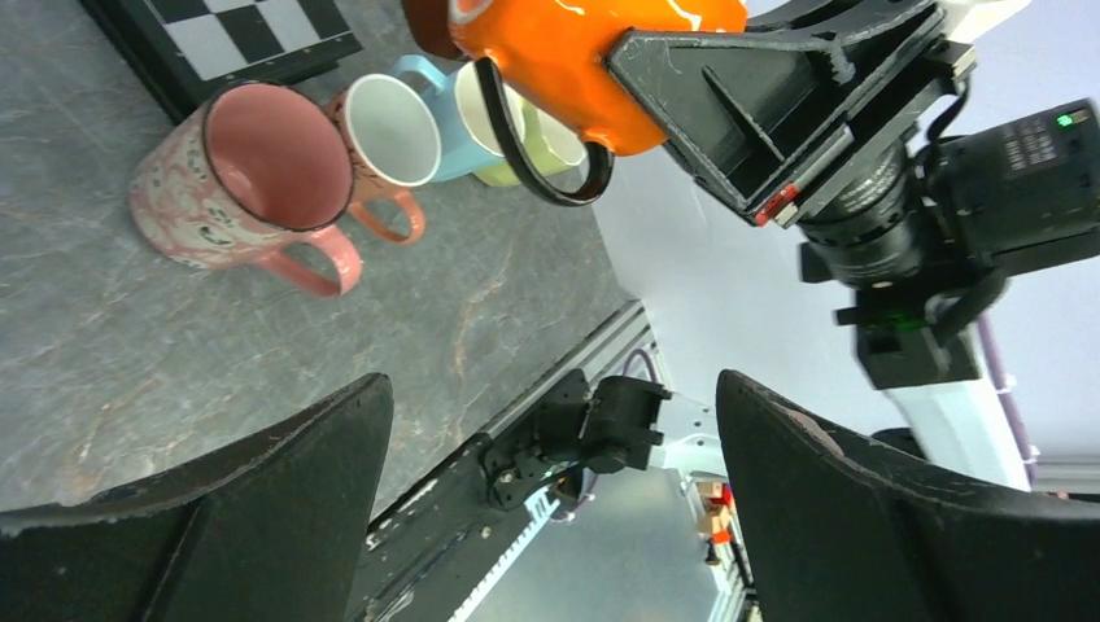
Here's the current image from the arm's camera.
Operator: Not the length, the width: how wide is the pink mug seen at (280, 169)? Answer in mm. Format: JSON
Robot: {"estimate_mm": 113}
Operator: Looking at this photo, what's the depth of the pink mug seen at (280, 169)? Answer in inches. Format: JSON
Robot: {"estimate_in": 14.3}
